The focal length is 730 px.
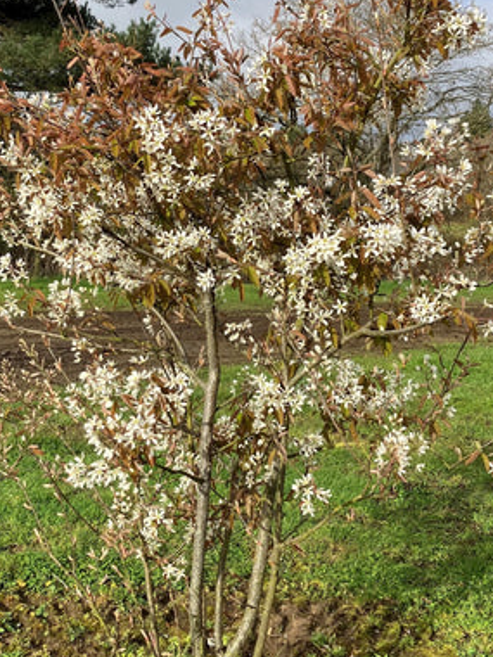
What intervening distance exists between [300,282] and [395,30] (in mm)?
940

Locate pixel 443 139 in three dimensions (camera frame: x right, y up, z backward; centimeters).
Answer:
(66, 63, -240)

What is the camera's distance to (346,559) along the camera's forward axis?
4.21 meters

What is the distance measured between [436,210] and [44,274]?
672 inches

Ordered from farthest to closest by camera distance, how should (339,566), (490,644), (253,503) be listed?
(339,566) > (490,644) > (253,503)

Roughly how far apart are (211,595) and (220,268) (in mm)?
1983

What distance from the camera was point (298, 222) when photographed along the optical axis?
2367mm

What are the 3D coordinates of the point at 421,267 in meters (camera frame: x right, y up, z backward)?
(0.59, 0.21, -2.48)

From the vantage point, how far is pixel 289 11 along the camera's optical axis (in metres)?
2.38

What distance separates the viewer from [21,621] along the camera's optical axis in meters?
3.45

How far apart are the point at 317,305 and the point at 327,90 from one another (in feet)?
2.27

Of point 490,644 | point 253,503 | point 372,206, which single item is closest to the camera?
point 372,206

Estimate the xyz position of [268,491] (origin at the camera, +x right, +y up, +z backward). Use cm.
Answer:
(8, -57, -264)

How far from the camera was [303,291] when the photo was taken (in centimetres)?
233

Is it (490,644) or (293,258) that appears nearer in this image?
(293,258)

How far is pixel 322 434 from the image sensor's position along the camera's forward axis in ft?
8.95

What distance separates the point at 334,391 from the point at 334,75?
105 cm

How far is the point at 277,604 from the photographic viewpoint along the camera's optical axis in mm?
3701

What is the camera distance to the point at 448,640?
136 inches

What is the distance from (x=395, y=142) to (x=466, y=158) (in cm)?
24

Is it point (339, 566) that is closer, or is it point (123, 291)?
point (123, 291)

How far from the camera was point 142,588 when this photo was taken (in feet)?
12.7

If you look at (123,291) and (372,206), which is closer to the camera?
(372,206)
